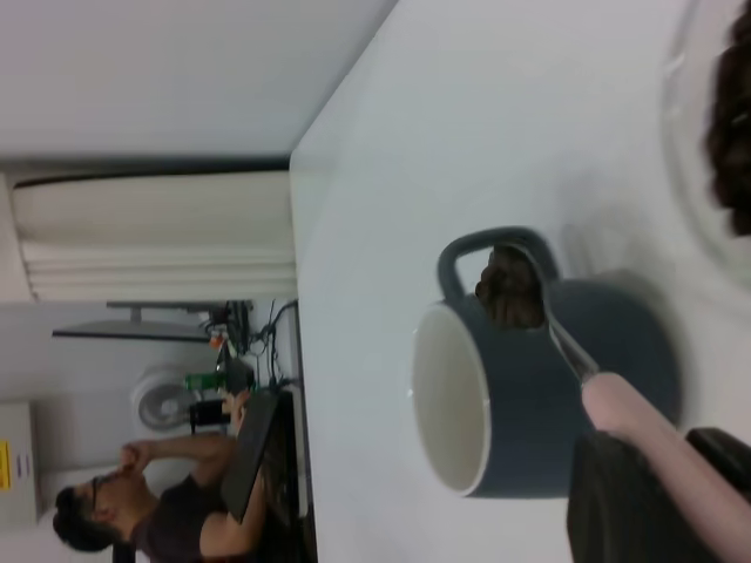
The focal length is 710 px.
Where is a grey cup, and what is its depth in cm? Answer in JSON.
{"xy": [540, 377], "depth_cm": 26.2}
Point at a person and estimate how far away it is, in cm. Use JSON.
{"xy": [142, 504], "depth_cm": 210.3}
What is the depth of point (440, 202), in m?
0.494
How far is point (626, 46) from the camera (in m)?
0.306
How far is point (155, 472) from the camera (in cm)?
225.9
